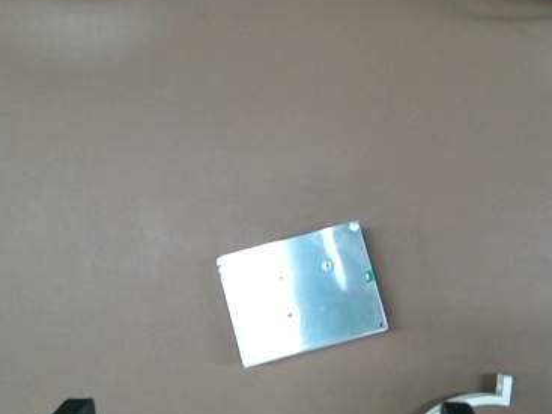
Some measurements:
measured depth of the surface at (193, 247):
22 inches
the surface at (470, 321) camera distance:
21 inches
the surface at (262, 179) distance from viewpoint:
22 inches
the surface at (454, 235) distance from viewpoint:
21 inches
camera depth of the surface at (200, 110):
23 inches
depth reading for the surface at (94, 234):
23 inches
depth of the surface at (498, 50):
22 inches
